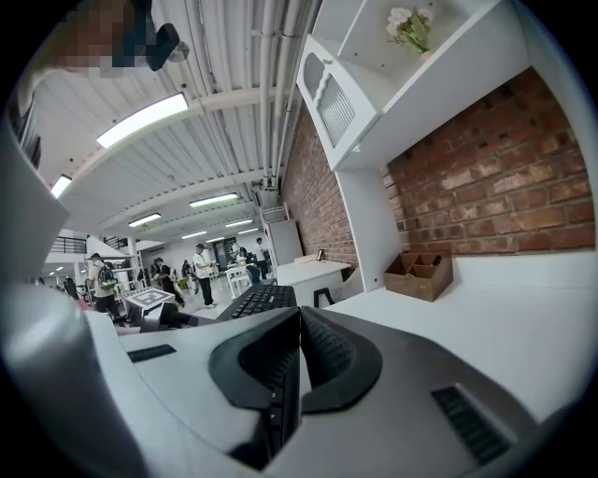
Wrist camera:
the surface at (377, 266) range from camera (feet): 1.8
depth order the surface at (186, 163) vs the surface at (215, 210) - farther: surface at (215, 210)
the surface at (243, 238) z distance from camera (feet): 12.5
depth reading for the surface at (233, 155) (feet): 7.7
